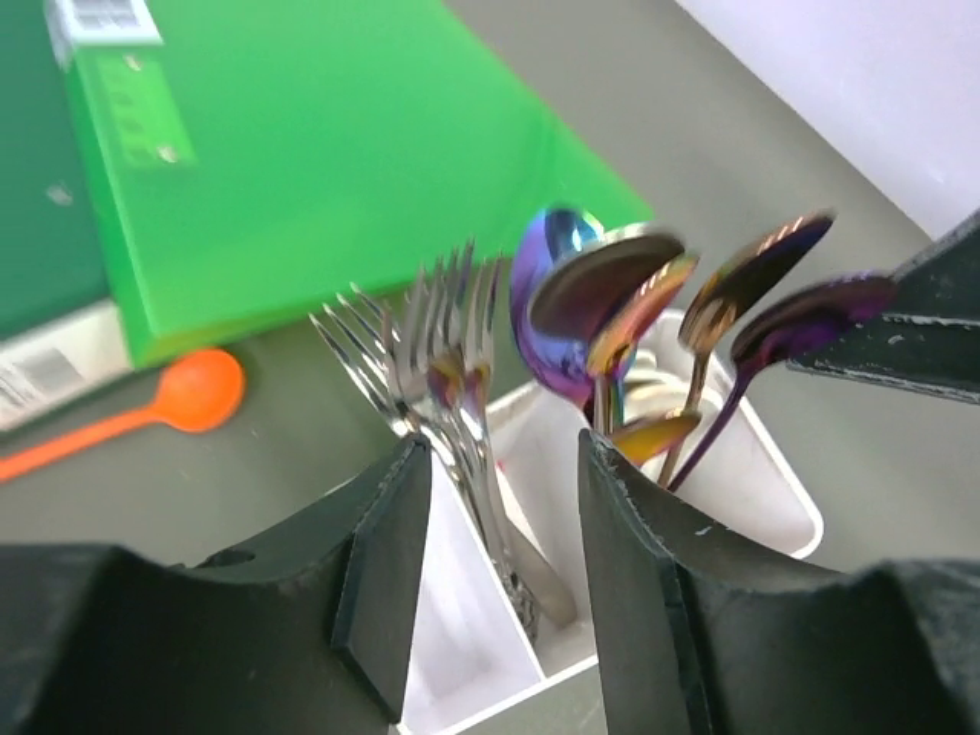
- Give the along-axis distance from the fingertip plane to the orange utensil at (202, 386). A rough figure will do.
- Estimated 10 centimeters.
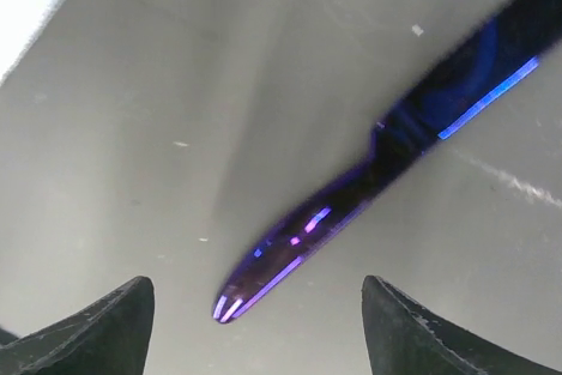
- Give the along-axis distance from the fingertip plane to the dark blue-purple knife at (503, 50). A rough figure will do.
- Estimated 5 centimeters.
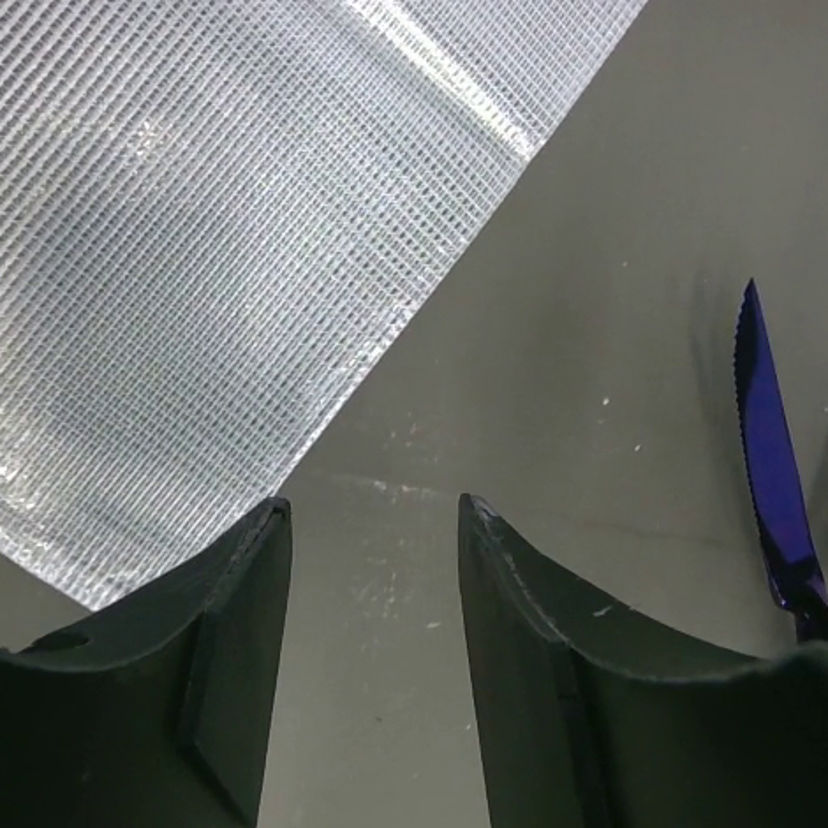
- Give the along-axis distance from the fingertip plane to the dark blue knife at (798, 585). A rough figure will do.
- Estimated 4 centimeters.
